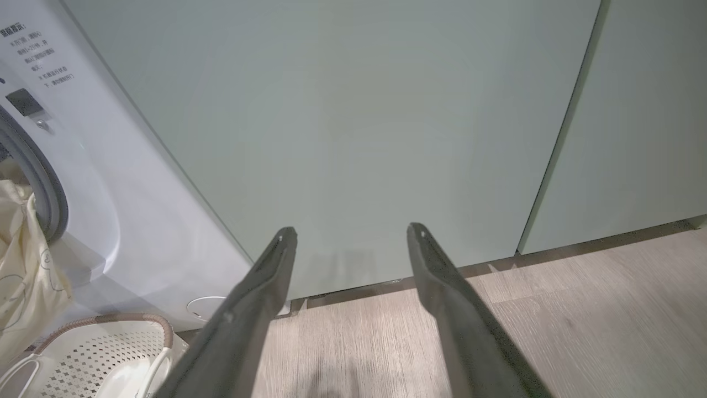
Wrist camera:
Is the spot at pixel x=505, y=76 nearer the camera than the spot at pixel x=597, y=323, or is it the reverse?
spot at pixel x=505, y=76
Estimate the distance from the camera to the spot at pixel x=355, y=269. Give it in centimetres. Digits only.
43.5
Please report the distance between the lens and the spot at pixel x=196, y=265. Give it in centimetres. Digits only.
38.4
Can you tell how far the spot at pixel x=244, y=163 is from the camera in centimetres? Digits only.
27.9
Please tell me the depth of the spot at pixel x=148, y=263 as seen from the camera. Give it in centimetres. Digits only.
37.0
